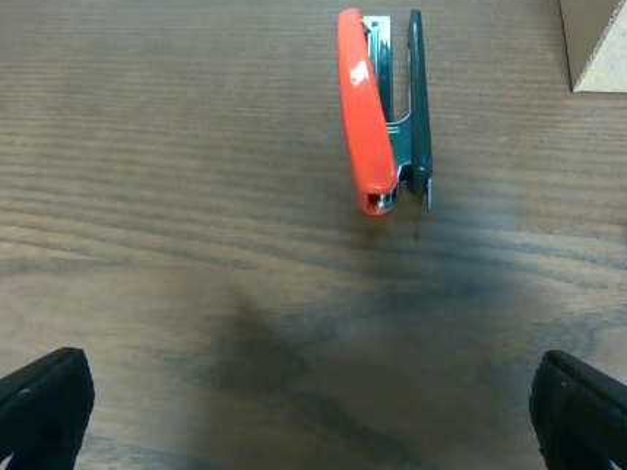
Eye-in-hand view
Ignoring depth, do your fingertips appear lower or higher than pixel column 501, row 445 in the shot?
higher
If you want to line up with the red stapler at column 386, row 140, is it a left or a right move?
right
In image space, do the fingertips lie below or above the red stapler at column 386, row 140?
below
